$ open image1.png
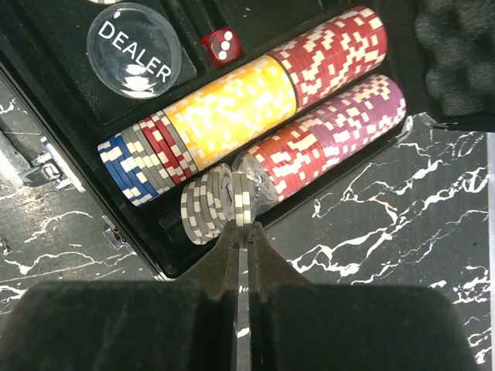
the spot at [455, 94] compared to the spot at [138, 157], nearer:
spot at [138, 157]
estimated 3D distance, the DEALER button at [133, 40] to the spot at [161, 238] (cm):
11.3
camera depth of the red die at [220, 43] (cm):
16.9
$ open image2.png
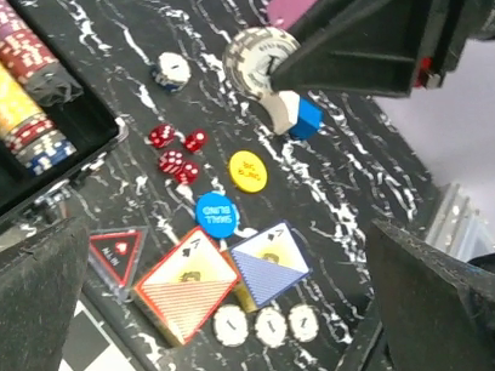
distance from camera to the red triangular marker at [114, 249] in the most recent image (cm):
40.9
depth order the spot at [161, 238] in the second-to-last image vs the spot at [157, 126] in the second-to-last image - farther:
spot at [161, 238] in the second-to-last image
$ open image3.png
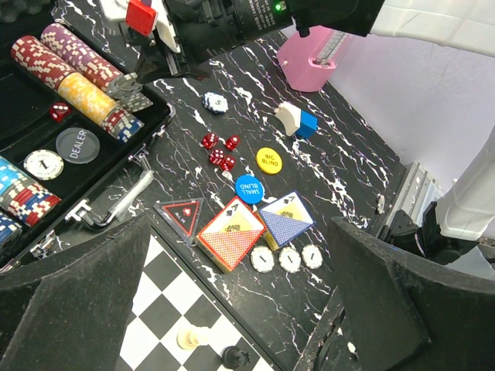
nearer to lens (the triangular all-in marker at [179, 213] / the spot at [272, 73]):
triangular all-in marker at [179, 213]
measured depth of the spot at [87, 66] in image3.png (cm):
39.8
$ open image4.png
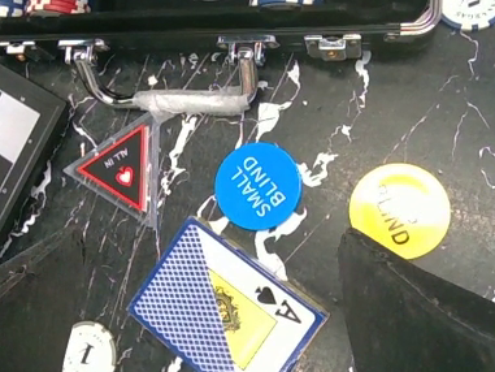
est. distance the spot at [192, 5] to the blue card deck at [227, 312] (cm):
18.5
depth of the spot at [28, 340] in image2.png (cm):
10.6
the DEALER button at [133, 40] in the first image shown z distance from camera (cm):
16.6
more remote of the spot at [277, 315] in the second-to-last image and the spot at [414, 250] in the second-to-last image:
spot at [414, 250] in the second-to-last image
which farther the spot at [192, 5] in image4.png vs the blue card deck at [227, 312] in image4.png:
spot at [192, 5] in image4.png
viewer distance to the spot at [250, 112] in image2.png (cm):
59.6
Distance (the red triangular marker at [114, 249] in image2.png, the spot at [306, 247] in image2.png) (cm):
24.1
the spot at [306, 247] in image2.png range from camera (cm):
56.4
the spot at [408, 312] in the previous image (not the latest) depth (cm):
7.7
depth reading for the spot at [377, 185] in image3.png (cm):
65.7
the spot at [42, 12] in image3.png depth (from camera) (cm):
39.8
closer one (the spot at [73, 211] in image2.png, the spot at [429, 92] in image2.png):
spot at [73, 211] in image2.png
